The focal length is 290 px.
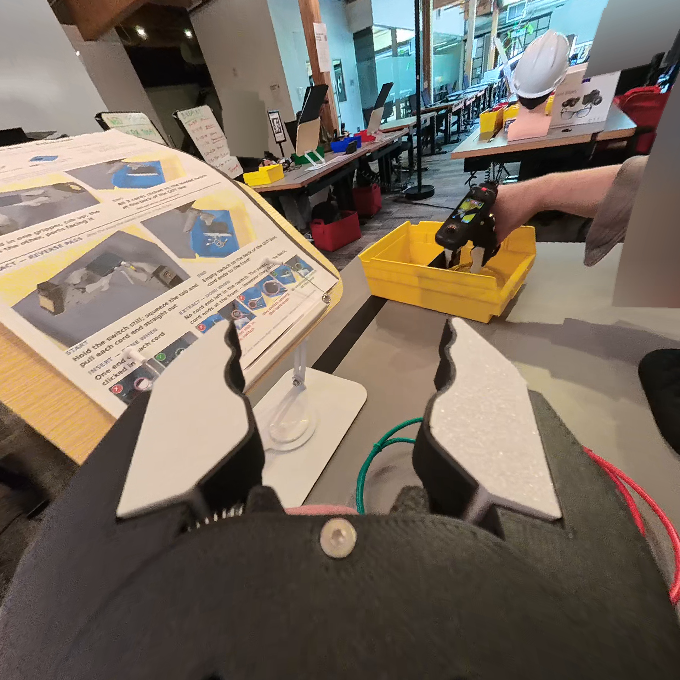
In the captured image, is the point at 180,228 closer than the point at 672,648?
No

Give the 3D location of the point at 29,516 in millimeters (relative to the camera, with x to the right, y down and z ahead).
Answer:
(-1354, 769, 1243)

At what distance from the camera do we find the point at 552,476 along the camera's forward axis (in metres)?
0.062

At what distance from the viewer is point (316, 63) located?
3619 millimetres

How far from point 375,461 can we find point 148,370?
0.277 m

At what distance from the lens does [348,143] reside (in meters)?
2.931

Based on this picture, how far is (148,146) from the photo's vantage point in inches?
15.71

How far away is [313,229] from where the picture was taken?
286.2 cm

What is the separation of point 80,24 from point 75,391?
8.313 metres

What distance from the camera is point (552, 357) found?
43.7 cm

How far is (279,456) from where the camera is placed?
40.0 centimetres

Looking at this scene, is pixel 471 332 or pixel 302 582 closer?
pixel 302 582

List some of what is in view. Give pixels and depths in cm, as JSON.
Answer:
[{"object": "tabletop", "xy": [574, 353], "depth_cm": 43.6}]

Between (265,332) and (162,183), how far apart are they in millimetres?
226

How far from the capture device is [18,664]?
0.040 meters

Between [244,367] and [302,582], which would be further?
[244,367]

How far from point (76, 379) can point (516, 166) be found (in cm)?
445.2

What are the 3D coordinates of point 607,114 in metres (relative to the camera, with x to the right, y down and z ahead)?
(1.420, -1.194, 1.514)
